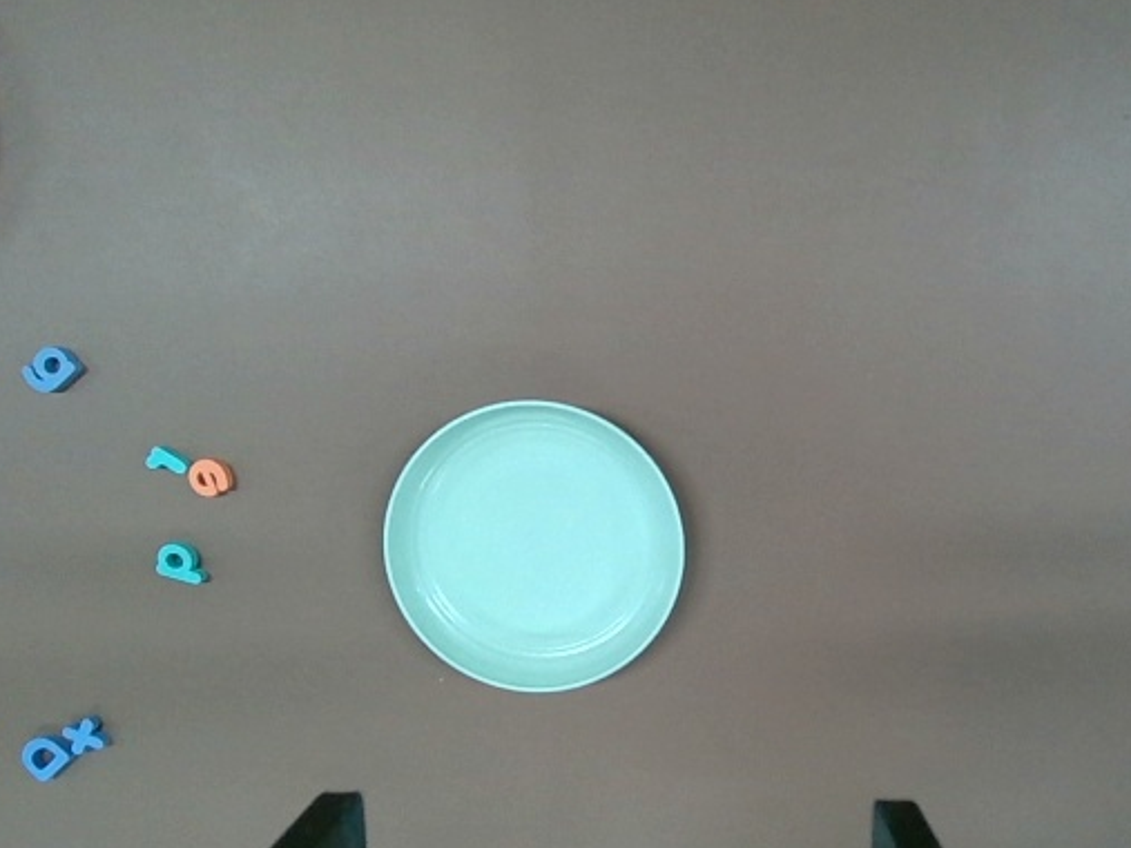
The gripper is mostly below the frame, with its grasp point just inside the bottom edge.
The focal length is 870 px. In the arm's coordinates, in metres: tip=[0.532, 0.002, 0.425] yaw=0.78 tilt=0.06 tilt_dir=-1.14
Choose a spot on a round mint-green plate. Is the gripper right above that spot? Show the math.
Round mint-green plate: at (532, 516)
Going straight down, the gripper lands at: (673, 484)
Error right in the image: about -0.097 m
Error up in the image: about -0.021 m
Image right, in the arm's axes = (cos(yaw), sin(yaw)) = (cos(0.78), sin(0.78)) = (0.711, 0.703)
Image up, in the arm's axes = (-sin(yaw), cos(yaw)) = (-0.703, 0.711)
Move = error right * image right + error up * image up = -0.097 * (0.711, 0.703) + (-0.021) * (-0.703, 0.711) = (-0.054, -0.083) m
New position = tip + move = (0.532, 0.002) + (-0.054, -0.083) = (0.478, -0.081) m
Length of the move = sqrt((-0.054)^2 + (-0.083)^2) = 0.099 m
Lined up (within 0.02 m)? 0.099 >= 0.02, so no
